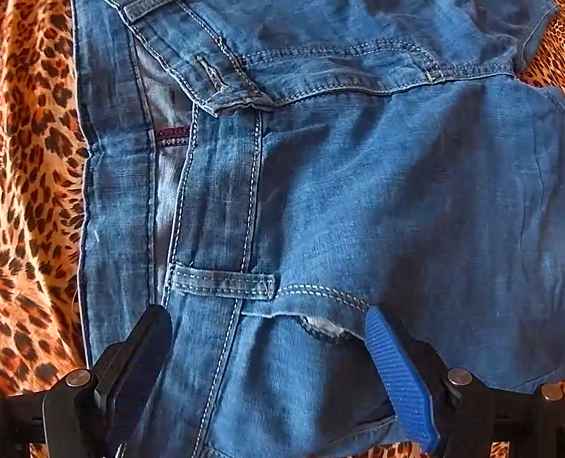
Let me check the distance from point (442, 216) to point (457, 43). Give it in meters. About 0.13 meters.
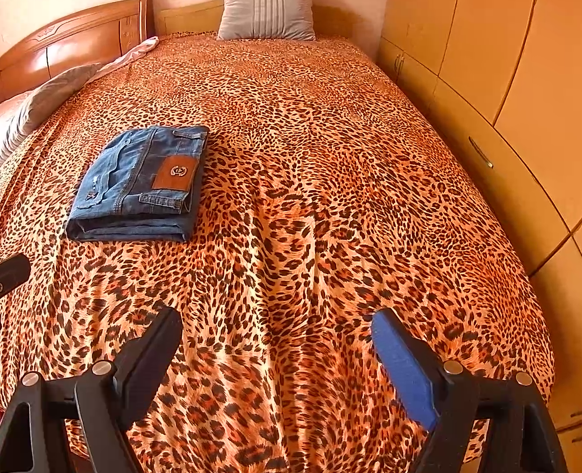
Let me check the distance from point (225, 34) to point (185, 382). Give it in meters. About 1.58 meters.
